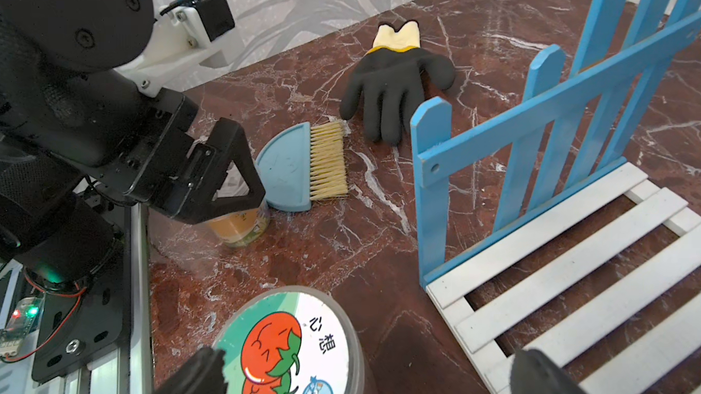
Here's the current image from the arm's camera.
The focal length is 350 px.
| the black glove near column 386, row 78 L/R | Right. |
| fingertip plane to the black glove near column 386, row 78 | 361 millimetres. |
